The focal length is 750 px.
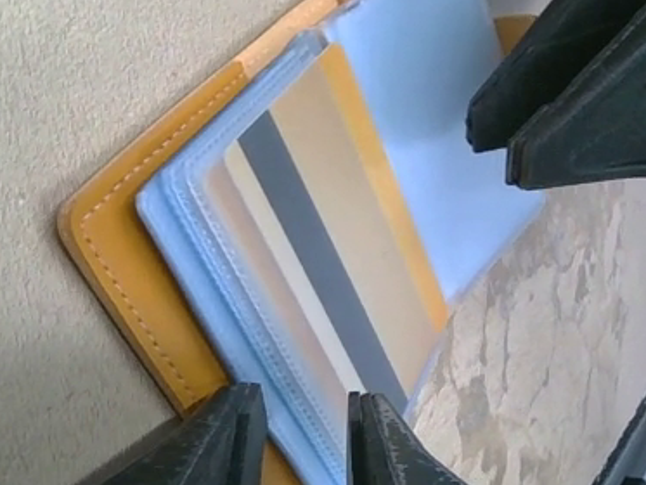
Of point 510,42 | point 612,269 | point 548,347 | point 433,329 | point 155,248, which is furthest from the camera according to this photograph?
point 612,269

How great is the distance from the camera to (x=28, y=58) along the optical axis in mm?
126

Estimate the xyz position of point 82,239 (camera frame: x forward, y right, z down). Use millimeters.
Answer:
(126, -40, 0)

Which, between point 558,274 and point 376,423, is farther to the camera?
point 558,274

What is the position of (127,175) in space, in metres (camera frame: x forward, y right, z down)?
(0.135, -0.035, -0.012)

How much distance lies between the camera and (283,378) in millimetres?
154

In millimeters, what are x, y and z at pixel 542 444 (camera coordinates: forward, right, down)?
(301, 90, 83)

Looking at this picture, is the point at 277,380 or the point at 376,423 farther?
the point at 277,380

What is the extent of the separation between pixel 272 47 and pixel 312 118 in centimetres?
1.9

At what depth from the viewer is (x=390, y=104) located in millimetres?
198

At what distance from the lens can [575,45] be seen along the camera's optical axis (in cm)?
19.6

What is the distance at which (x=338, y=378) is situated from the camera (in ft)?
0.556

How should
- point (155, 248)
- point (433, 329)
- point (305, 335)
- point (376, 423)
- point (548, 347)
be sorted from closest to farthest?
point (376, 423)
point (155, 248)
point (305, 335)
point (433, 329)
point (548, 347)

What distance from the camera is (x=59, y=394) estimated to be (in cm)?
12.5

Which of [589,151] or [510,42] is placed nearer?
[589,151]

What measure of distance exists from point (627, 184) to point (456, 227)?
0.791ft

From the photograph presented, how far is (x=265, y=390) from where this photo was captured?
153 mm

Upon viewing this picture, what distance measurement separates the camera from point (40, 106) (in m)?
0.127

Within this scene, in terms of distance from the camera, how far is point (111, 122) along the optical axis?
0.454 feet

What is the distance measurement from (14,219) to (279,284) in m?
0.054

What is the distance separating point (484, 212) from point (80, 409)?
0.506 feet

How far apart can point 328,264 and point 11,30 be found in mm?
80

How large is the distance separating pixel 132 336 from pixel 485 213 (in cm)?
14.4
